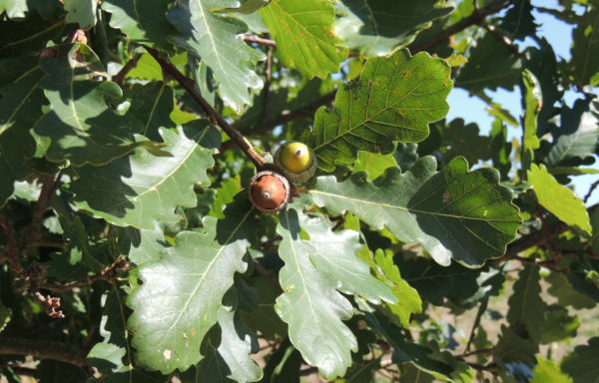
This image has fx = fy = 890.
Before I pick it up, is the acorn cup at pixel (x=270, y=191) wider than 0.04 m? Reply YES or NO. NO
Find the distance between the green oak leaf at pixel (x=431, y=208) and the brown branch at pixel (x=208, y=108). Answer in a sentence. That's roughly 0.101 m.
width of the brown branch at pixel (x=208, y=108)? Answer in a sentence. I'd put it at 0.003 m.
